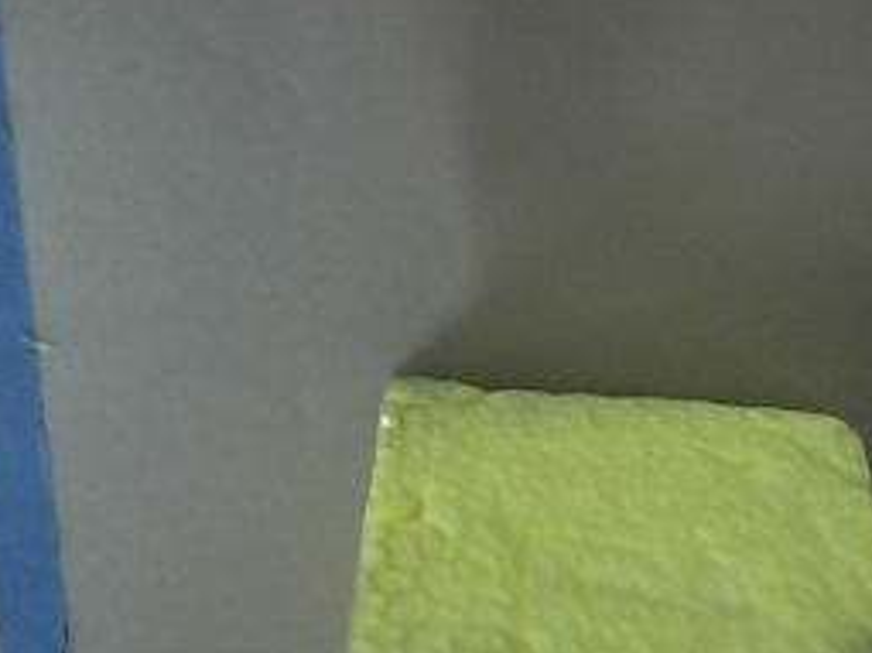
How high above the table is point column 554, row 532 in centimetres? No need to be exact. 3 cm
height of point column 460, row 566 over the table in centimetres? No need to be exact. 4 cm
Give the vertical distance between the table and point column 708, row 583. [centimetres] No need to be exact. 4 cm
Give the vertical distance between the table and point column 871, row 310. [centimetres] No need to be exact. 0 cm
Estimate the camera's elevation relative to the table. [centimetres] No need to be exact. 18 cm
